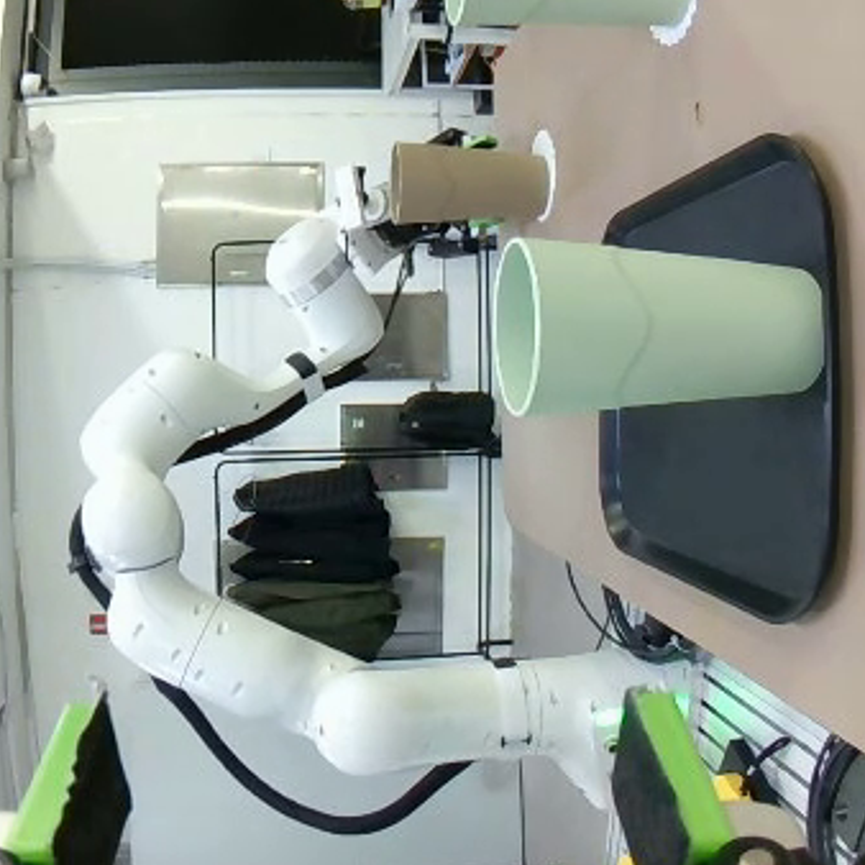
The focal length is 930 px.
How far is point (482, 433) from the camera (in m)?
4.014
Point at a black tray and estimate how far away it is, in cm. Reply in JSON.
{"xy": [717, 490], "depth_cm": 55.2}
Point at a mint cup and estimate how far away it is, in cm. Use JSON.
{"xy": [605, 326], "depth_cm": 39.9}
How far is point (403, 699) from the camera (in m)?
0.916
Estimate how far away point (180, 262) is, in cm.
448.5
